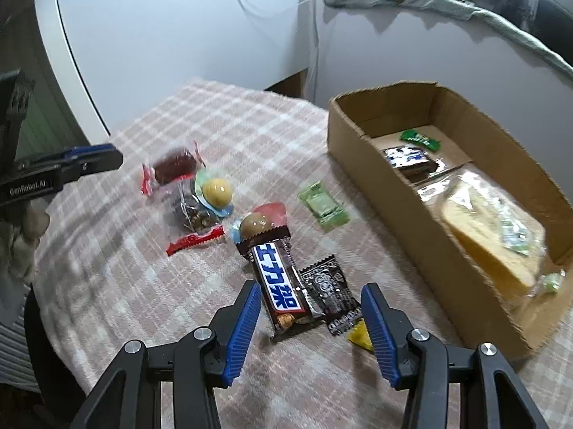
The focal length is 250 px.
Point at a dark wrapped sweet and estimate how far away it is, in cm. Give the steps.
Location: (333, 292)
Opposite edges: (314, 263), (349, 329)
Apparent size = sqrt((349 - 314)^2 + (329 - 263)^2) = 75 px
Actual size: about 5.2 cm
Depth = focal length * actual size / apparent size = 250 * 5.2 / 75 = 17.3 cm
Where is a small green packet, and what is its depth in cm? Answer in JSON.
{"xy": [420, 138], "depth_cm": 24.5}
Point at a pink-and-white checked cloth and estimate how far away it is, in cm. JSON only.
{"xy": [121, 292], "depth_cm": 16.2}
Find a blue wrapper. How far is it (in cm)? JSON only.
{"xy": [216, 192], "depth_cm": 19.4}
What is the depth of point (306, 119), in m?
0.284
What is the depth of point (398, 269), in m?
0.178
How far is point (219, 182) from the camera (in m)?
0.199
